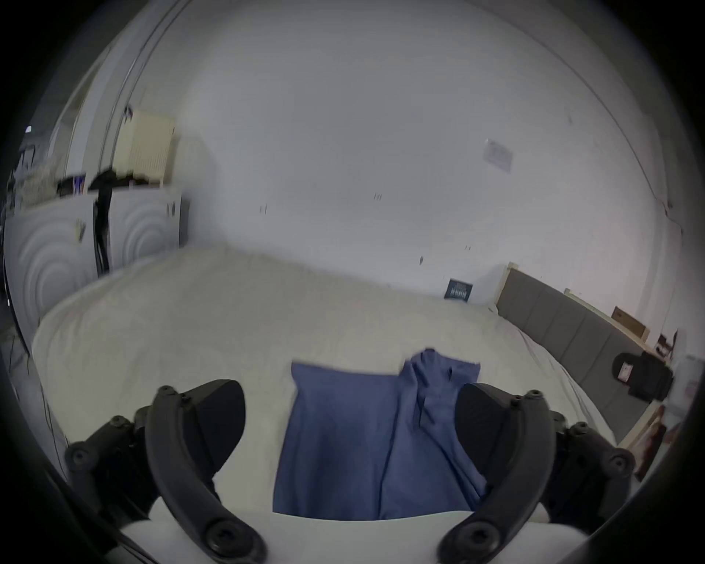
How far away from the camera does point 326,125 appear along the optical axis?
961mm

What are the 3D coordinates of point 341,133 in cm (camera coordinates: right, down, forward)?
(-6.2, -83.7, 97.3)

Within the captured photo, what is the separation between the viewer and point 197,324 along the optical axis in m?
0.458

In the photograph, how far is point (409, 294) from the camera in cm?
110.0

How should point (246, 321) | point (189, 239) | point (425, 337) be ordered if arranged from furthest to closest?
point (189, 239)
point (425, 337)
point (246, 321)

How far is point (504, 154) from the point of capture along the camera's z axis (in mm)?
902

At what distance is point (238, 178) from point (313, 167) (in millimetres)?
506

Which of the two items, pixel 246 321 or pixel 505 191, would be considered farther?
pixel 505 191

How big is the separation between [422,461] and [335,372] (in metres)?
0.272

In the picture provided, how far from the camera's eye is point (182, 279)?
62.3cm

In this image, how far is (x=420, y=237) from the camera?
3.738ft

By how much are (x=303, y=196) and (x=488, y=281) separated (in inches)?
49.66

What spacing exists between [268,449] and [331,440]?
0.109 metres

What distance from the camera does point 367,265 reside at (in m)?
1.216

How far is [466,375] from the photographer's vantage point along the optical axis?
51.6 centimetres

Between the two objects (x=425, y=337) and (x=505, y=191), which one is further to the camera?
(x=505, y=191)

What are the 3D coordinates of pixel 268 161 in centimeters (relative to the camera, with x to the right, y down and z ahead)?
(-50.1, -72.9, 105.1)

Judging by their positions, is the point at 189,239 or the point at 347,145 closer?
the point at 347,145

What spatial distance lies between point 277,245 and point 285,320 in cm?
75.4

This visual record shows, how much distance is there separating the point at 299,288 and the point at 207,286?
0.363 meters

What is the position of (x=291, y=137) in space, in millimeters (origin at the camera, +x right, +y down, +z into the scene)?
(-355, -849, 994)

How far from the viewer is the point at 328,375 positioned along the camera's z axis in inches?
17.46

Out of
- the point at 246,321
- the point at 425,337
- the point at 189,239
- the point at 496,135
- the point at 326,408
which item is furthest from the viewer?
the point at 189,239
